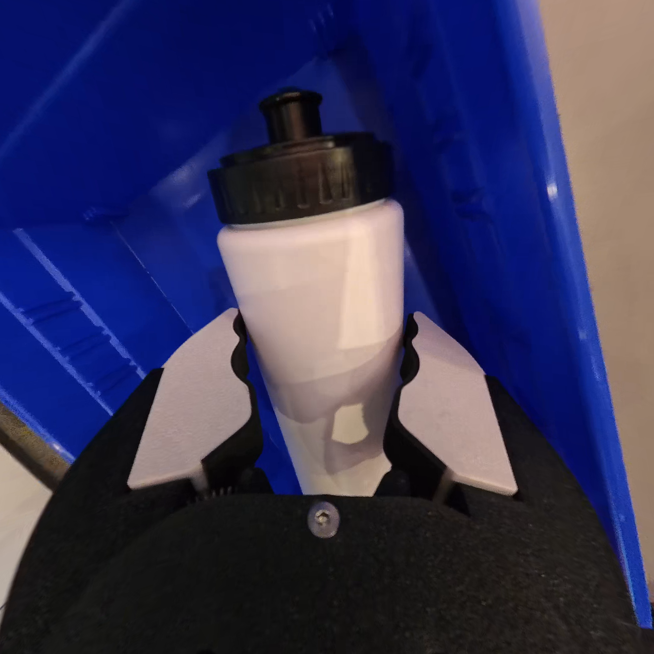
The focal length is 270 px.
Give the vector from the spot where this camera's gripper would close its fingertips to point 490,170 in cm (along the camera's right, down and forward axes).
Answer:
(4.4, -3.3, -7.2)

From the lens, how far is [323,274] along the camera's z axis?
88mm

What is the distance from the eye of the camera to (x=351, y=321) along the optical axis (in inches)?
3.88

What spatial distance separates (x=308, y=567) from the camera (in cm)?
4.4

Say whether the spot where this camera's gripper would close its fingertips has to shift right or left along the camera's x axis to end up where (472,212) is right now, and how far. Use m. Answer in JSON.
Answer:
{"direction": "right", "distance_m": 0.050}

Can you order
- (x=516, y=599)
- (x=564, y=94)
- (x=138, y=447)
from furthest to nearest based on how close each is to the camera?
1. (x=564, y=94)
2. (x=138, y=447)
3. (x=516, y=599)

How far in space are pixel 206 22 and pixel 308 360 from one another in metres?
0.118

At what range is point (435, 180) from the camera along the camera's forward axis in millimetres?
113

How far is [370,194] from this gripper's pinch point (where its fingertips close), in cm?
6.9

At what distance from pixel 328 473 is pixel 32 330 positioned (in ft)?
0.536

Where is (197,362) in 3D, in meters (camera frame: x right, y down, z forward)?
(-0.043, 0.012, 0.091)

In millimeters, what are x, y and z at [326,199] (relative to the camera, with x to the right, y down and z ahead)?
(0, -37, 80)

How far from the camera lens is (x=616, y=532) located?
91 millimetres

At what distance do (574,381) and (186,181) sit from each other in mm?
206

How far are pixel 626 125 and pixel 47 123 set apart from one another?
23.6 cm

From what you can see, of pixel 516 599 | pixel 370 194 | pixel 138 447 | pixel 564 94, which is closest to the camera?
pixel 516 599

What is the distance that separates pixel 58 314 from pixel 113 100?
10.9 cm

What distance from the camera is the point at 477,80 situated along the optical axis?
62 mm

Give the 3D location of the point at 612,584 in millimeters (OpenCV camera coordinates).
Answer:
(48, 43, 46)

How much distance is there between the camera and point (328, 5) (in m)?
0.106

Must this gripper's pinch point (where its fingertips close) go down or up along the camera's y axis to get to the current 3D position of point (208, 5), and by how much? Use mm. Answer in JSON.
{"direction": "up", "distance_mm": 92}

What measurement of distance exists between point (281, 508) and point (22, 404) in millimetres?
149

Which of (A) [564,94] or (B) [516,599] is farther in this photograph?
(A) [564,94]

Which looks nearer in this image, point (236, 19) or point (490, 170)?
point (490, 170)

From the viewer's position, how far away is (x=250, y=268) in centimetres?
9.2

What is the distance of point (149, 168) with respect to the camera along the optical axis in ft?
0.494

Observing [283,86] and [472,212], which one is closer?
[472,212]
